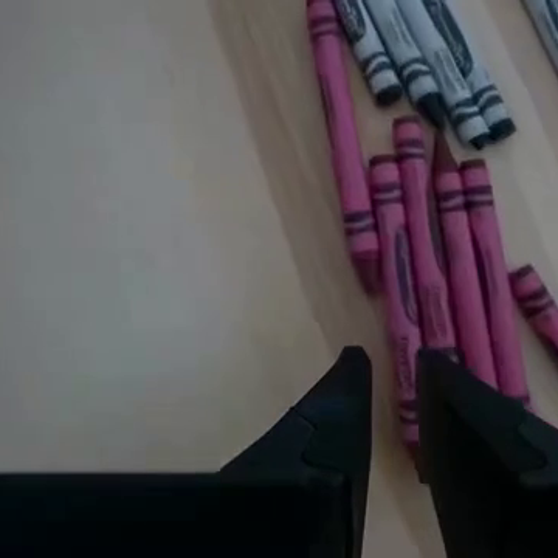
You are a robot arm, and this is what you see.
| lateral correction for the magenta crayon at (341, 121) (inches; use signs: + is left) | 0.5 |
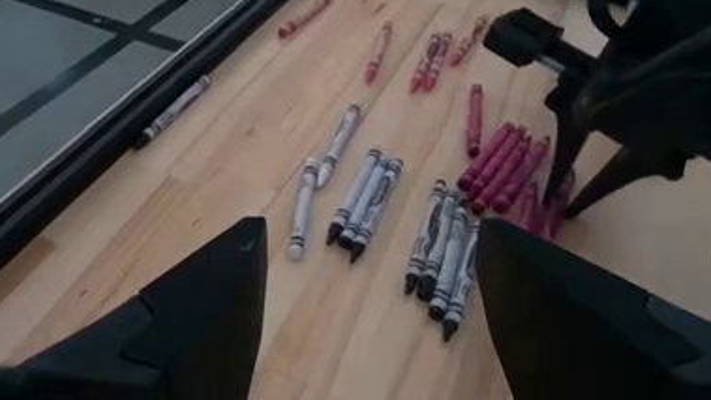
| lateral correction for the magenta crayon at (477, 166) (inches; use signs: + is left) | -3.5 |
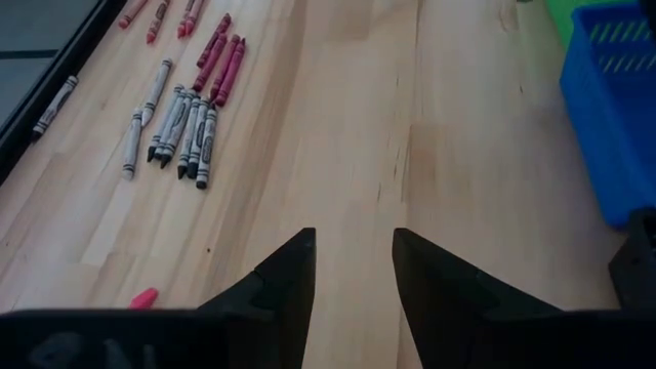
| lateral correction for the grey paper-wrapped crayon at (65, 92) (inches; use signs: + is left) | 12.1 |
